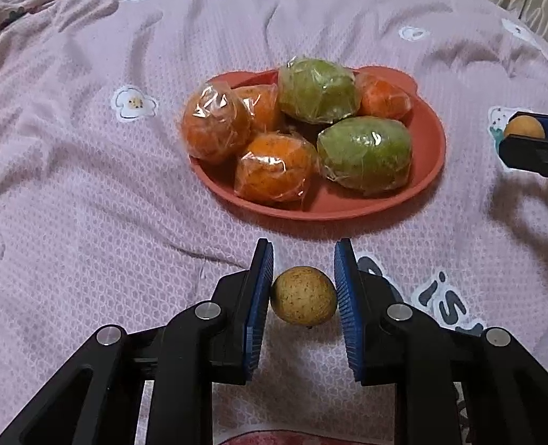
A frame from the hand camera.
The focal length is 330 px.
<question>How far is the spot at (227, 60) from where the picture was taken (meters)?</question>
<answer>The depth is 0.235 m.</answer>
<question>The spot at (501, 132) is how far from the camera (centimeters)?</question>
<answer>Close to 20.0 cm.</answer>
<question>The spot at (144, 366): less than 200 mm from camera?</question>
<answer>Yes.</answer>
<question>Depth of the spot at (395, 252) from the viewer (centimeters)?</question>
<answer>Approximately 16.2 cm.</answer>
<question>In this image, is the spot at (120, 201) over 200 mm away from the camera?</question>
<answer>No.</answer>
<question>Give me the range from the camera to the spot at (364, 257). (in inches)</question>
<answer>The depth is 6.4 in.</answer>
